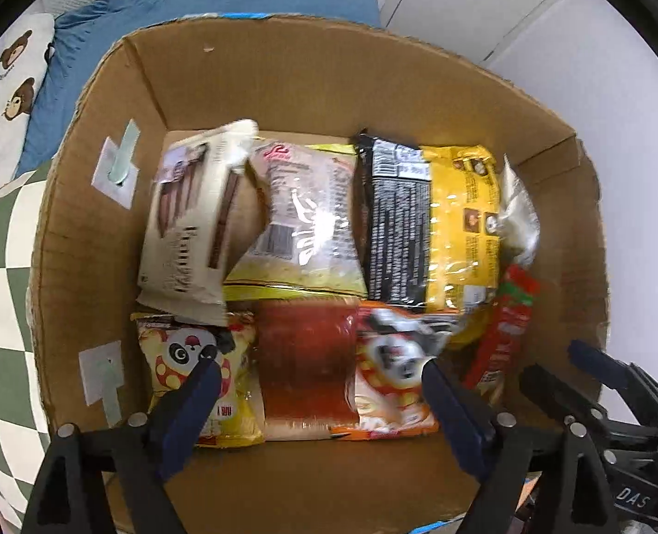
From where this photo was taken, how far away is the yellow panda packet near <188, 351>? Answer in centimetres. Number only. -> 14.2
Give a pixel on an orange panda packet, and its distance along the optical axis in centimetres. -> <392, 365>, 16.3 cm
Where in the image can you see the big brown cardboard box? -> <272, 83>
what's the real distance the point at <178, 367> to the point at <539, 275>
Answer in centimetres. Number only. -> 28.4
